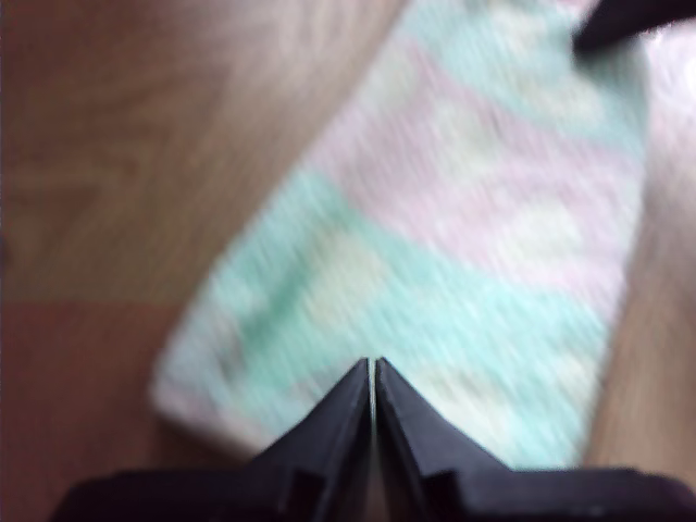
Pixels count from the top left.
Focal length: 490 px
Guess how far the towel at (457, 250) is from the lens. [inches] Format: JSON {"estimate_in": 6.7}
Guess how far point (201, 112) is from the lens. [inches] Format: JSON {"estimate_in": 7.4}
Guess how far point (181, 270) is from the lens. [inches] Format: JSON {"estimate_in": 6.2}
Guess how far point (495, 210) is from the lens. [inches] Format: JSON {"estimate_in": 7.5}
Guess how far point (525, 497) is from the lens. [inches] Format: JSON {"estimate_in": 2.1}
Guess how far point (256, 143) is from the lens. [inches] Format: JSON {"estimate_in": 7.4}
